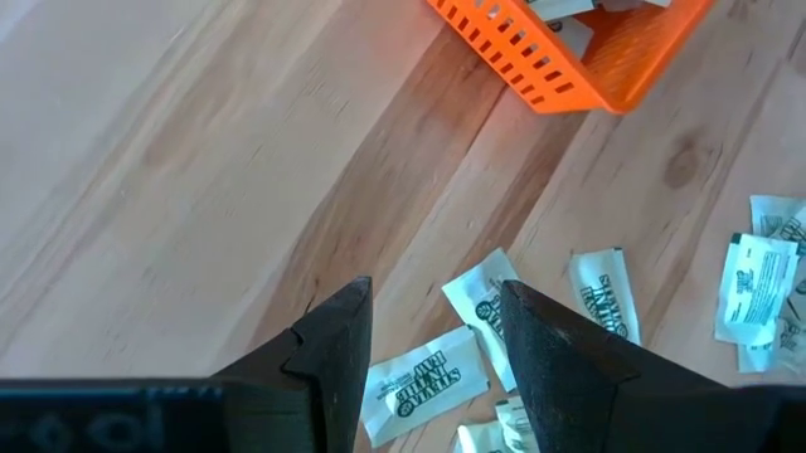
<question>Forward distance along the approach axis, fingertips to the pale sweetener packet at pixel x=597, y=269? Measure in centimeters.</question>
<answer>About 9.6 cm</answer>
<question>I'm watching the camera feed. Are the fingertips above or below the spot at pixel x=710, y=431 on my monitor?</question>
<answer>Above</answer>
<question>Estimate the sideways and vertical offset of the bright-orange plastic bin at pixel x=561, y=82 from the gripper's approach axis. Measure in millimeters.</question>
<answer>53 mm right and 56 mm up</answer>
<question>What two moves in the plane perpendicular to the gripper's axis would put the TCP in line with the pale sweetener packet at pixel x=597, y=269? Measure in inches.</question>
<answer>3.5 in right and 1.4 in down</answer>
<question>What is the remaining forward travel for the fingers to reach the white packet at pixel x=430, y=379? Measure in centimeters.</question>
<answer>About 5.8 cm</answer>
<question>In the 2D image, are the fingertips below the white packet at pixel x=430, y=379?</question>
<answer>No</answer>
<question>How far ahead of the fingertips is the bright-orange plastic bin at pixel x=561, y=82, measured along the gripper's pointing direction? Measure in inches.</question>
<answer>About 3.1 in</answer>
